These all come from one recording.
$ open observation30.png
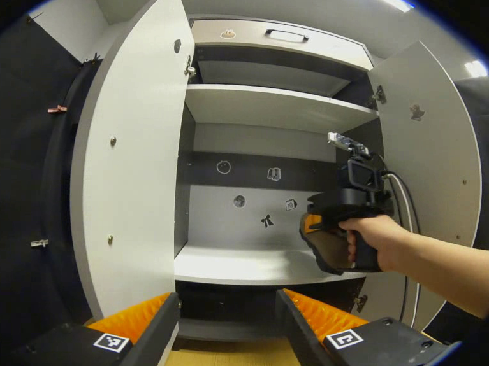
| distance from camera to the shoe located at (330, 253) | 30.7 cm |
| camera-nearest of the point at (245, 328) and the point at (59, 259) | the point at (245, 328) |
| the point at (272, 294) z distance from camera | 58.6 cm |
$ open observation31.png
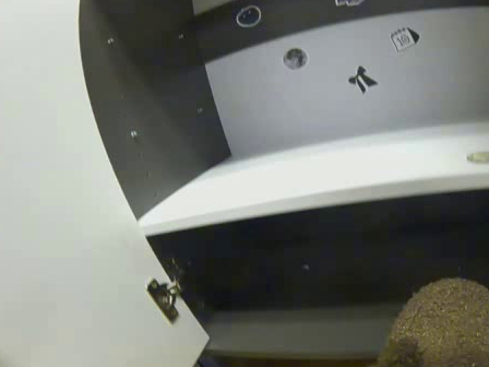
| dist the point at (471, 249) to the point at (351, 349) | 25.1 cm |
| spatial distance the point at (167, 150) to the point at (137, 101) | 9.5 cm |
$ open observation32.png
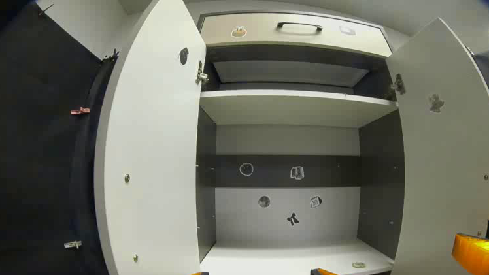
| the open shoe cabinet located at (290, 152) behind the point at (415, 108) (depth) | 35.2 cm |
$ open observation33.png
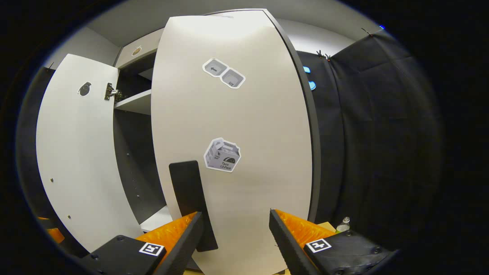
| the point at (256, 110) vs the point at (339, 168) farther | the point at (339, 168) |
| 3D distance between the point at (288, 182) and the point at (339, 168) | 93.5 cm |
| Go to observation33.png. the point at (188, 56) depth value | 23.1 cm |
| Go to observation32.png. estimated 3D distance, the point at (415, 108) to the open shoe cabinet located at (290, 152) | 43.2 cm |
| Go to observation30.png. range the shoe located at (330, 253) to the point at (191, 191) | 47.7 cm |
